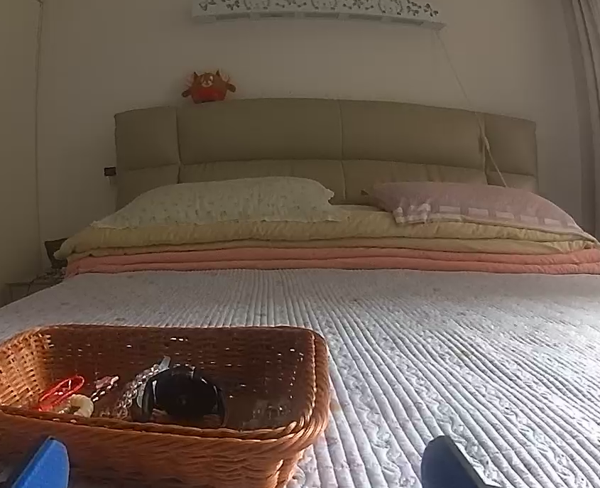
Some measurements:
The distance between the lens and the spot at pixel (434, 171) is 179.4 cm.
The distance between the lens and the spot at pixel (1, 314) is 69.2 cm.
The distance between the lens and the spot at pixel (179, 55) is 187.5 cm.
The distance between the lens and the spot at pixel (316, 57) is 190.1 cm.
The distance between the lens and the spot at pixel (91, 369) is 37.3 cm.
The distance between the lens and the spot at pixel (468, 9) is 189.9 cm.
